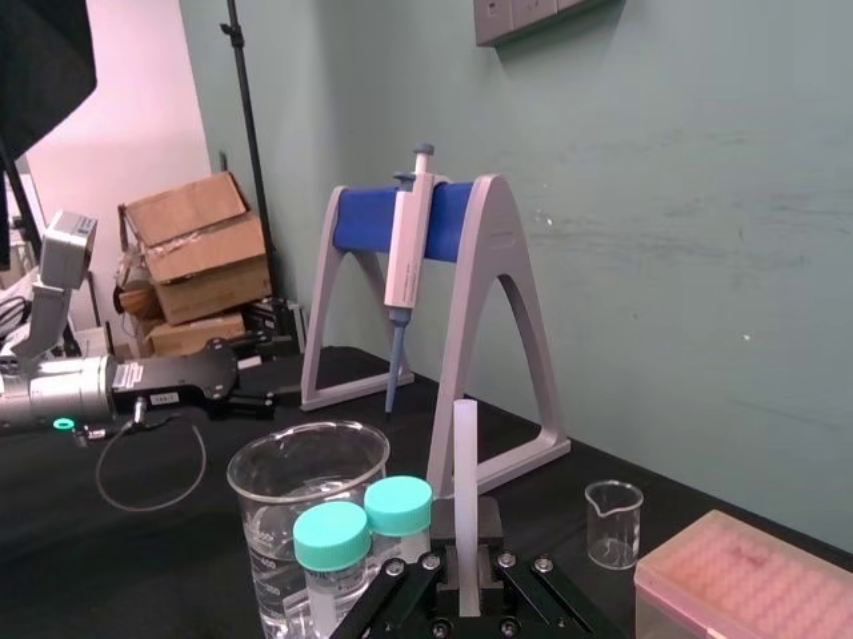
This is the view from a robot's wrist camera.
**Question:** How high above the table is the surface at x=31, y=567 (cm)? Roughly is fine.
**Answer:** Its height is 0cm.

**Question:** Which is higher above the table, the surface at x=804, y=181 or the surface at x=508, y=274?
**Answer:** It's the surface at x=804, y=181.

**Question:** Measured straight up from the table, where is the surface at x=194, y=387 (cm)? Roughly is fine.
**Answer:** Its height is 12cm.

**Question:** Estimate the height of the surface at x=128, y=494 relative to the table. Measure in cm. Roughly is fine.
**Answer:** It's 0cm up.

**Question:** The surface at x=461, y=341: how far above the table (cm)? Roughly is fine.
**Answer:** It's 14cm up.

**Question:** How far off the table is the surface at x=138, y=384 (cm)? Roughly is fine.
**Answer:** Its height is 13cm.

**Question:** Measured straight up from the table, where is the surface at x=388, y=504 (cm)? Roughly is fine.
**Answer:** It's 12cm up.

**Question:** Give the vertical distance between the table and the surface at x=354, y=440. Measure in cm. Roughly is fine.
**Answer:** Its height is 11cm.

